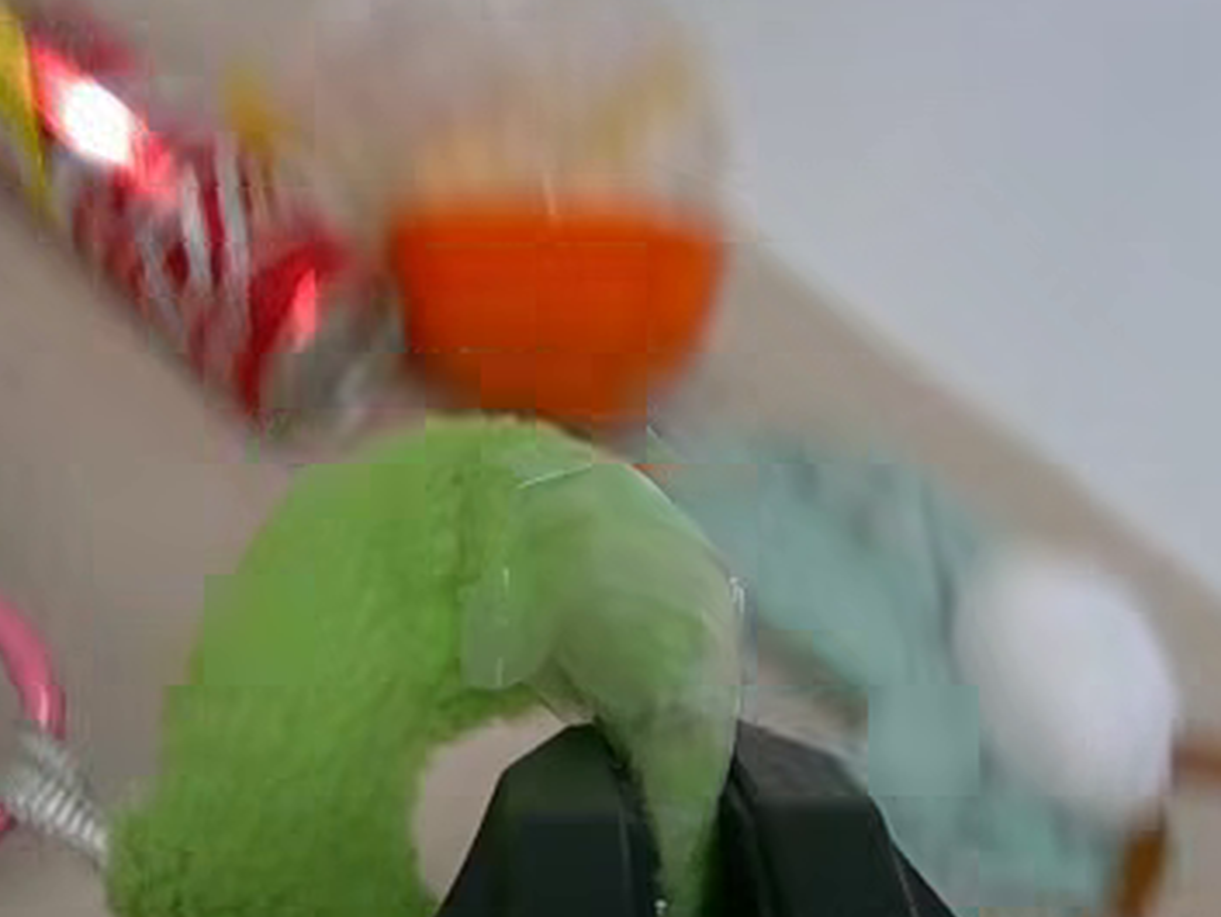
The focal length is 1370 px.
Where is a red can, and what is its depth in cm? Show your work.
Location: (233, 264)
Opposite edges: (96, 269), (234, 129)
Size in pixels = √((234 − 96)² + (269 − 129)²) = 197 px
True size ≈ 5.4 cm
Distance = focal length × true size ÷ size in pixels = 1370 × 5.4 ÷ 197 = 37.6 cm
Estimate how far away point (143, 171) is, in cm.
36.0
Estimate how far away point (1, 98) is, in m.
0.37
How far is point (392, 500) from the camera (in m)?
0.10
